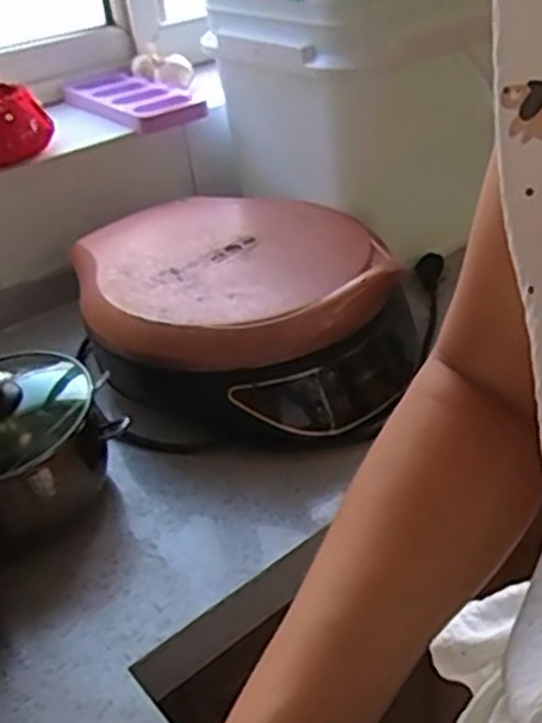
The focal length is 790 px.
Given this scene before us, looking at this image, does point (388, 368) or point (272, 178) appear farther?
point (272, 178)

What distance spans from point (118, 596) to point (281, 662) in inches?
15.23

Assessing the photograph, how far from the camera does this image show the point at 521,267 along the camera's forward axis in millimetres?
231

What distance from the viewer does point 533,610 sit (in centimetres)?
30.6

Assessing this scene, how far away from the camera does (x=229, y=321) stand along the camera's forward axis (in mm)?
730

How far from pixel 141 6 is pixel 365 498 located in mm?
1127

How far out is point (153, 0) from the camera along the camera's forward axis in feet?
4.165

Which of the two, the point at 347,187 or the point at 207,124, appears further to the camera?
the point at 207,124

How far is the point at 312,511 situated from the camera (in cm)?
68.9

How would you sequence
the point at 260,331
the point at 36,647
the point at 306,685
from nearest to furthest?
the point at 306,685
the point at 36,647
the point at 260,331

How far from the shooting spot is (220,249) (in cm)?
85.5

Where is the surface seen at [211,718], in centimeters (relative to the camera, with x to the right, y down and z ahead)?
(-5.5, 33.8, 76.2)

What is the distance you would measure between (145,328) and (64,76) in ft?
1.974

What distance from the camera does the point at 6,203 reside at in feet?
3.194

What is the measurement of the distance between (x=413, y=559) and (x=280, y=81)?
0.876 metres

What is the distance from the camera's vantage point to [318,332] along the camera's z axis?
0.699m

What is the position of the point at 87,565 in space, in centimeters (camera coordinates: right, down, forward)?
(-15.1, 16.9, 67.4)

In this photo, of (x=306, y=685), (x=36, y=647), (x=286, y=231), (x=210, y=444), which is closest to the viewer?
(x=306, y=685)

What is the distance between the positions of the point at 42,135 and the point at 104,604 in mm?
618

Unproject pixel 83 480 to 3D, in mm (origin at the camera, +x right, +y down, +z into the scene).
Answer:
(-167, 107, 728)

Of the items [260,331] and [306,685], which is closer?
[306,685]

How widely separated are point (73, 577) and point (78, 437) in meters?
0.115

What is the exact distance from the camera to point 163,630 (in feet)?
1.997
